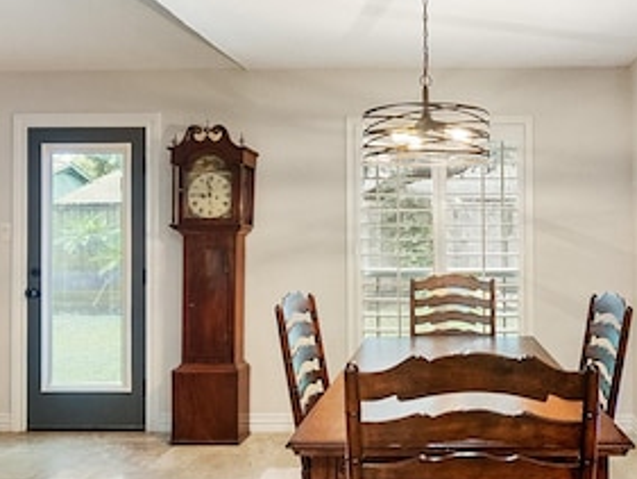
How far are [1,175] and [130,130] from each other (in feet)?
3.10

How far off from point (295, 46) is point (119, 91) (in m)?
1.49

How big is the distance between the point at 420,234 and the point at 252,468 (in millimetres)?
1755

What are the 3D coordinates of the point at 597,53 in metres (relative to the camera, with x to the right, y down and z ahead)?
(1.72, -1.15, 3.80)

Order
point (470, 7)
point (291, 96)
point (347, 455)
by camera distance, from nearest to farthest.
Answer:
point (347, 455), point (470, 7), point (291, 96)

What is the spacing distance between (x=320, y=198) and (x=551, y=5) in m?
2.02

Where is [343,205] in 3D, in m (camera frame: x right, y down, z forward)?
(0.19, -0.23, 4.47)

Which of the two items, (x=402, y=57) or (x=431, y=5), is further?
(x=402, y=57)

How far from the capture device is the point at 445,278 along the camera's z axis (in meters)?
3.64

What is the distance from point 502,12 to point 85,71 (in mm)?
2987

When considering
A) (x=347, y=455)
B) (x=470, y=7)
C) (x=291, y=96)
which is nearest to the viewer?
(x=347, y=455)

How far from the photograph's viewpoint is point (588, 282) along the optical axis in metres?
4.12

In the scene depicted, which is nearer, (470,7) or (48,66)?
(470,7)

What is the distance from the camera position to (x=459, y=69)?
14.1ft

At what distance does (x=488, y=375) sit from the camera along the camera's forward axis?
4.25ft

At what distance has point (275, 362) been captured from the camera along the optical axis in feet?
14.8

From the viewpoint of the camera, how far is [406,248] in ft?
14.3

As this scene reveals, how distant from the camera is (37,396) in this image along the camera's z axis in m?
4.88

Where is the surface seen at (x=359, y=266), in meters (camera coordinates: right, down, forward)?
(0.30, 0.18, 4.44)

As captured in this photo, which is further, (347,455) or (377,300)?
(377,300)

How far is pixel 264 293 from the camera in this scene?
179 inches

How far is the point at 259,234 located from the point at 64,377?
1652mm

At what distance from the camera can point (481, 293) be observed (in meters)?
3.63
